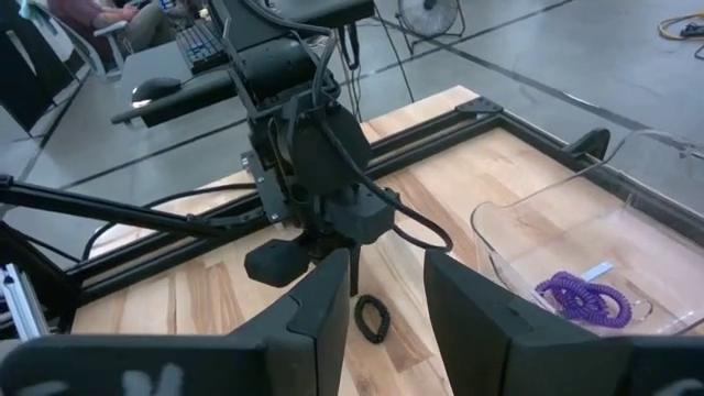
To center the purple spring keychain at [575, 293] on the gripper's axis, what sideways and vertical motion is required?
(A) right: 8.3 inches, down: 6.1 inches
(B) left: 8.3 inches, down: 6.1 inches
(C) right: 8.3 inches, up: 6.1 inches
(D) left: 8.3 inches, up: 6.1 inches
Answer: (A)
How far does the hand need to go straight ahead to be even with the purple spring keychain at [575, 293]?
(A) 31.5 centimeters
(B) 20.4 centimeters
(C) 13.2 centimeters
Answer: (B)
